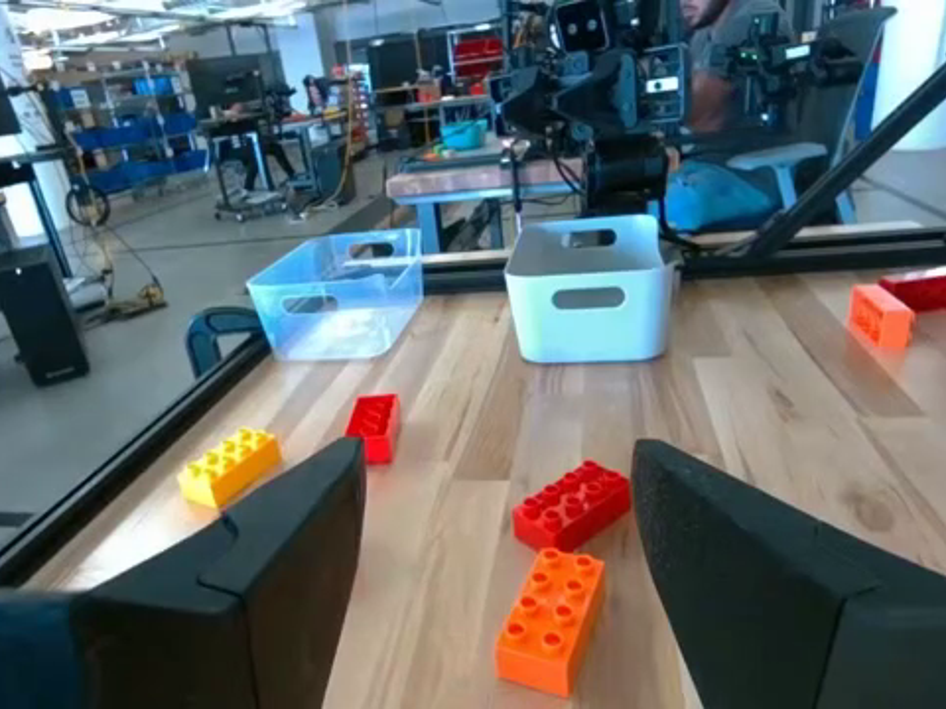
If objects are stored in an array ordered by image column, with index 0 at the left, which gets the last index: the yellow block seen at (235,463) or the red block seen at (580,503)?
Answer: The red block
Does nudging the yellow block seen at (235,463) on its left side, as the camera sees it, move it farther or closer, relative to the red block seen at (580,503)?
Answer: Closer
